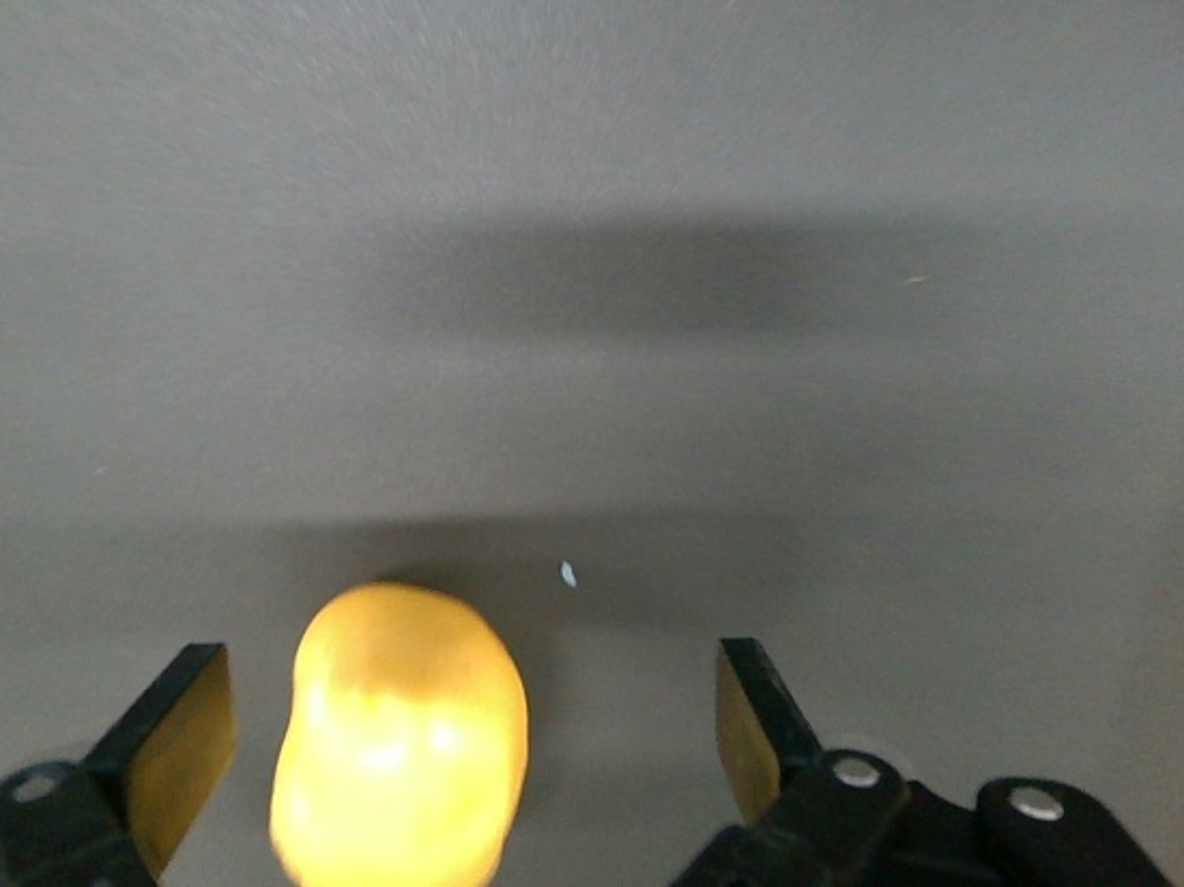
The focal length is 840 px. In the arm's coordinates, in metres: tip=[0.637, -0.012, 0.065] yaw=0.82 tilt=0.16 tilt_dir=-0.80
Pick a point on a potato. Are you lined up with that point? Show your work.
Potato: at (400, 744)
Going straight down, the gripper lands at: (493, 545)
Gap right in the picture ≈ -0.019 m
Gap up in the picture ≈ -0.022 m
Picture right, in the arm's axes = (cos(yaw), sin(yaw)) = (cos(0.82), sin(0.82)) = (0.682, 0.731)
Picture up, in the arm's axes = (-sin(yaw), cos(yaw)) = (-0.731, 0.682)
Move = gap right * picture right + gap up * picture up = -0.019 * (0.682, 0.731) + (-0.022) * (-0.731, 0.682) = (0.003, -0.029) m
Target = tip + move = (0.637, -0.012) + (0.003, -0.029) = (0.640, -0.041) m
Length of the move = sqrt(0.003^2 + (-0.029)^2) = 0.029 m
Lined up (within 0.02 m)? 0.029 >= 0.02, so no
